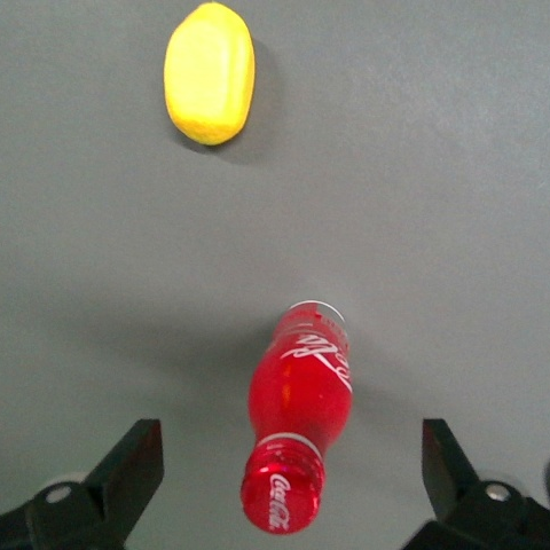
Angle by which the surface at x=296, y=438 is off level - 86 degrees
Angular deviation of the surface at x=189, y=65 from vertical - 85 degrees
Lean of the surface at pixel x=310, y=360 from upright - 14 degrees
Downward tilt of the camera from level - 79 degrees
